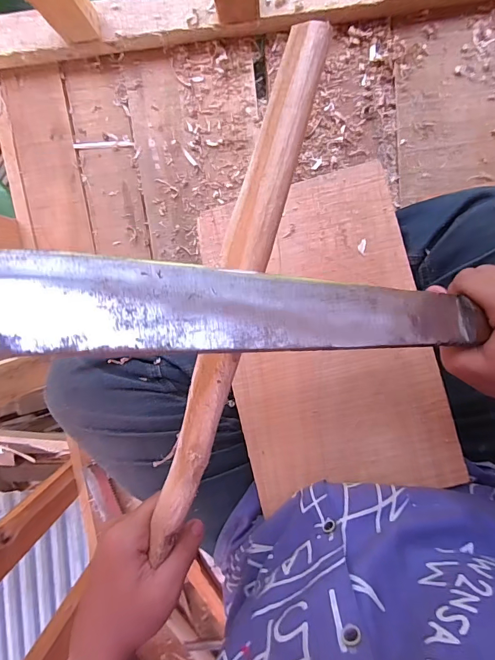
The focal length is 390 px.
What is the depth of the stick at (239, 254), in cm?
22.6
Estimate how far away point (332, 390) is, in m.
0.388
